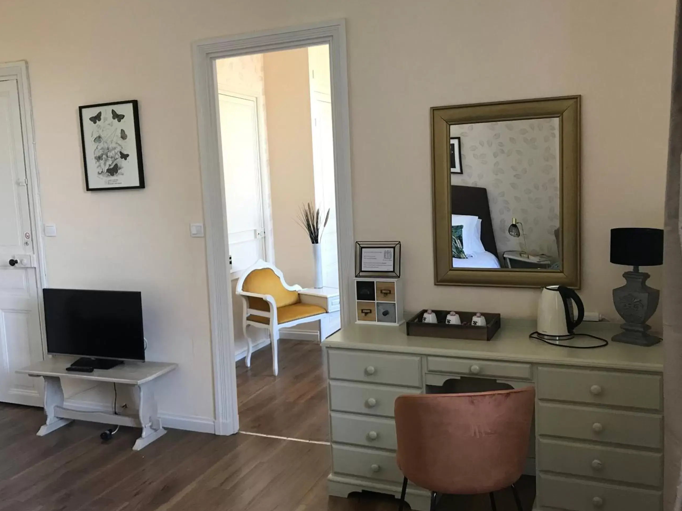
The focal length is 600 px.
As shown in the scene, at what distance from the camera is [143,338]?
366cm

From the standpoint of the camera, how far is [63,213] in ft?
13.1

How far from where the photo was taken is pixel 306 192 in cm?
568

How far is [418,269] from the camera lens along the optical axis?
3171 mm

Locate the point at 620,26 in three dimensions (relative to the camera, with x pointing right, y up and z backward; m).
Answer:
(1.24, 1.02, -2.70)

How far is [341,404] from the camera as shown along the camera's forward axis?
2.87 metres

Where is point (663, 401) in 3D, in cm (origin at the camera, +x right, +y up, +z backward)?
(119, -54, -226)

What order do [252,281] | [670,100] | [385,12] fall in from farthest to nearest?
[252,281] → [385,12] → [670,100]

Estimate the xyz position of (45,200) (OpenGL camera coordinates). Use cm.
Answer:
(-199, 37, -402)

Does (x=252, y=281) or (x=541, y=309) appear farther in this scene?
(x=252, y=281)

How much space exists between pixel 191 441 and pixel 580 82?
2909mm

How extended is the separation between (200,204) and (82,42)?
1.32 m

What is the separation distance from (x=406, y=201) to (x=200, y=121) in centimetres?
133

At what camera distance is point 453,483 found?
7.27ft

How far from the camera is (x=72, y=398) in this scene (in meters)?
4.13

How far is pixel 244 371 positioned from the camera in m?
5.04

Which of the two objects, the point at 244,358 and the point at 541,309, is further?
the point at 244,358

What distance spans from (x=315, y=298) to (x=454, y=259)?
2.49 m

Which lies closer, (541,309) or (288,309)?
(541,309)

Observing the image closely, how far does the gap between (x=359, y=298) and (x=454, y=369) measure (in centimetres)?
70

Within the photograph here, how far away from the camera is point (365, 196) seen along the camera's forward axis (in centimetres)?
322

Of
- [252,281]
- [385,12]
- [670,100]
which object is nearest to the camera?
[670,100]

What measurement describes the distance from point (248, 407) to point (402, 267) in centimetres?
171
